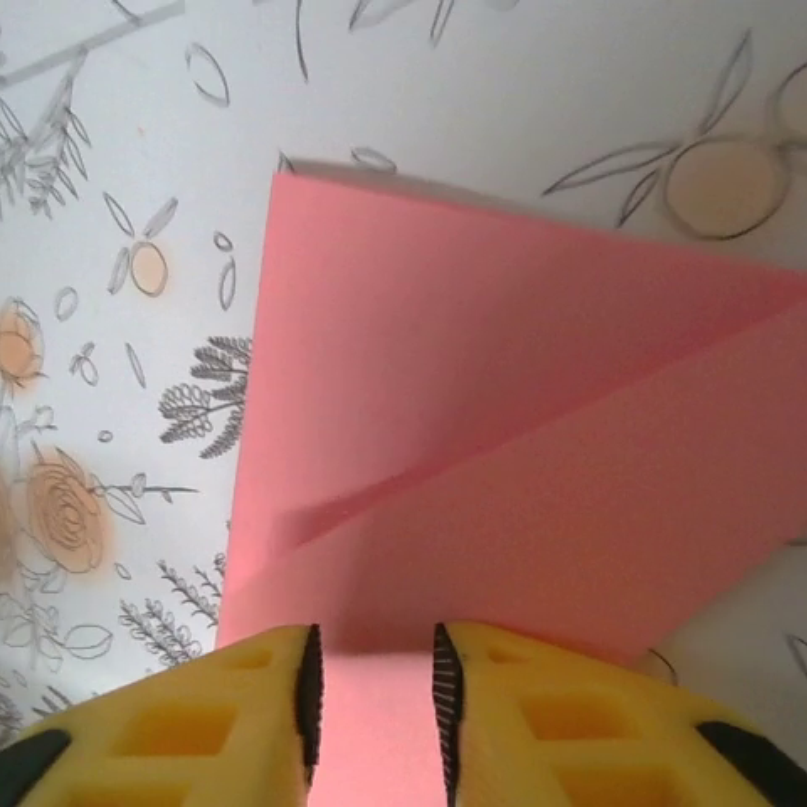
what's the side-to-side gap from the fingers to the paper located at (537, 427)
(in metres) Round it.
right by 0.02 m

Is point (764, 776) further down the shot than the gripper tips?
yes

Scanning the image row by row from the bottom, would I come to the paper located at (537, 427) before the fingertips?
no

